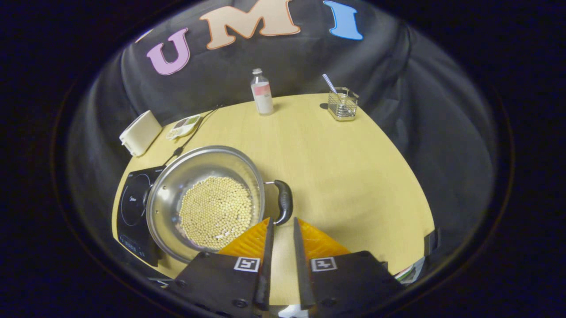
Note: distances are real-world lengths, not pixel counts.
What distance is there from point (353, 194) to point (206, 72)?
0.730 meters

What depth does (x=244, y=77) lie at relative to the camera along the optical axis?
0.496 meters

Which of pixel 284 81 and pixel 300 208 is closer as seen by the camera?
pixel 300 208

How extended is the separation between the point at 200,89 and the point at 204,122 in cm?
20.5

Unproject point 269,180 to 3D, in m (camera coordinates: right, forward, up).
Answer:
(-0.030, 0.306, -0.044)

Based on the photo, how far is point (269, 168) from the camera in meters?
0.330

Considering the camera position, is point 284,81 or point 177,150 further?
point 284,81

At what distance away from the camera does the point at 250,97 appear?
0.594 metres

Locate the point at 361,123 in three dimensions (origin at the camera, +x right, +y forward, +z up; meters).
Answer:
(0.265, 0.410, 0.150)

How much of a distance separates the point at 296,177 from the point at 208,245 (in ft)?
0.823

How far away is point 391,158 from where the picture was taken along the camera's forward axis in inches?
11.87

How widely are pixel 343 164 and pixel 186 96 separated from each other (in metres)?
0.764

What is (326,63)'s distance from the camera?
44.4 centimetres

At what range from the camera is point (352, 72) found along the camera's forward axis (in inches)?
18.22

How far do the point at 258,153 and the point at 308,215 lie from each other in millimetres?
214

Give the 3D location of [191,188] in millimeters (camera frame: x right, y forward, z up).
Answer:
(-234, 306, -76)

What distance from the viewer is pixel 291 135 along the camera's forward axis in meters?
0.400

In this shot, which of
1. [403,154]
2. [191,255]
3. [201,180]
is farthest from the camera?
[403,154]

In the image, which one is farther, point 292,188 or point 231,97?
point 231,97

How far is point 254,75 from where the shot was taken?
14.59 inches

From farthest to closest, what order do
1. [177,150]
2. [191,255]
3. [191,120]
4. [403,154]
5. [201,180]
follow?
[403,154]
[191,120]
[177,150]
[201,180]
[191,255]

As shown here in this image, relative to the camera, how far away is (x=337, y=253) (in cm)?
7.6

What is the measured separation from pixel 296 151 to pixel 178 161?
0.292 metres
